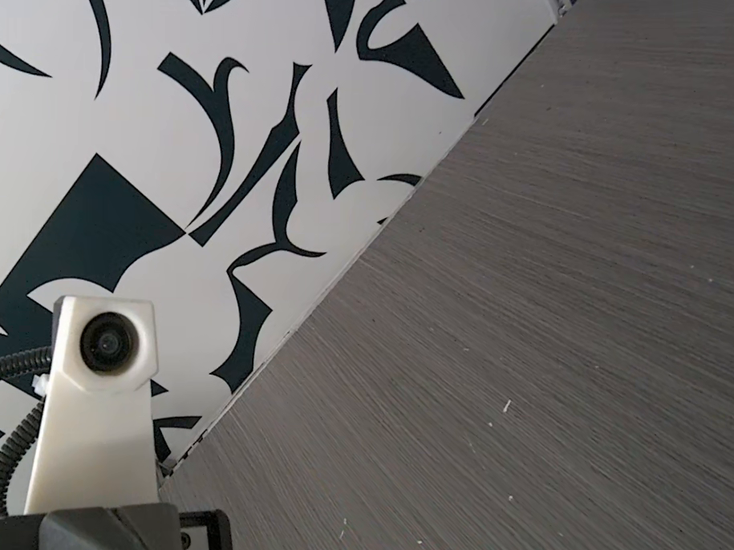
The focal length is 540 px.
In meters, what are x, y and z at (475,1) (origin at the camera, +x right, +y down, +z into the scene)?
(0.105, -0.283, 0.706)

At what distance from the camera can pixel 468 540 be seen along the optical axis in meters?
0.429

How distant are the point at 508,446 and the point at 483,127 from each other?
340 millimetres

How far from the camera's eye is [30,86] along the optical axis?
45.7cm

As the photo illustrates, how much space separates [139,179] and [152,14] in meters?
0.149

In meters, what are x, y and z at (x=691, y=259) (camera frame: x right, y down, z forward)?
(0.209, -0.006, 0.477)

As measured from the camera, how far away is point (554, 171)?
58.3cm

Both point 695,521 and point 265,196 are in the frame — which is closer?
point 695,521

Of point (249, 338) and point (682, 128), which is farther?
point (249, 338)

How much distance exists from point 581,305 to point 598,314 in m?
0.014

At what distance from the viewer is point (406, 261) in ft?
2.021

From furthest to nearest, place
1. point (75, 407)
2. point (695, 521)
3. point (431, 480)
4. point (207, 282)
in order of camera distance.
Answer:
point (207, 282)
point (431, 480)
point (695, 521)
point (75, 407)

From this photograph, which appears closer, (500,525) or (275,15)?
(500,525)

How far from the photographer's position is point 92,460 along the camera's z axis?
15.9 centimetres

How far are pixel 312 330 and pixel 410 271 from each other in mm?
122

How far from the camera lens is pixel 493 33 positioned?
735mm

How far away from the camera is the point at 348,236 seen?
730mm

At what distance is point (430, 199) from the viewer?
0.652m

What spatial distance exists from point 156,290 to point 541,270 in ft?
1.271

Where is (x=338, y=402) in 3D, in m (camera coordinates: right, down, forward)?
(-0.031, 0.120, 0.557)

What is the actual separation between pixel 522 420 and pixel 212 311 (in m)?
0.362

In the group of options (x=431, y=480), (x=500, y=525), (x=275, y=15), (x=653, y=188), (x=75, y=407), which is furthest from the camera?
(x=275, y=15)

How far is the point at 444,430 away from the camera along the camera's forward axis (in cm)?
48.6
